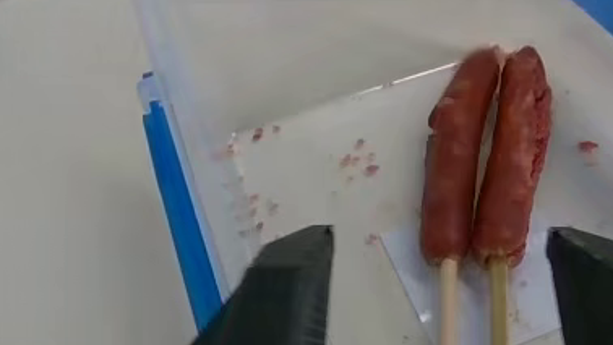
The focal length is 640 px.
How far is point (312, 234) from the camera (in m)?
0.09
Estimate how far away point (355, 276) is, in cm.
19.5
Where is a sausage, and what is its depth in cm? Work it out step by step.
Location: (461, 110)
Edge pixels: (426, 148), (477, 157)
Apparent size = √((477 - 426)² + (157 - 148)²) = 52 px
Actual size ≈ 1.7 cm
Distance = focal length · actual size / apparent size = 640 · 1.7 / 52 = 20.9 cm
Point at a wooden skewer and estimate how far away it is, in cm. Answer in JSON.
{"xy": [497, 266], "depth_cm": 18.5}
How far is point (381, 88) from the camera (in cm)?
24.8
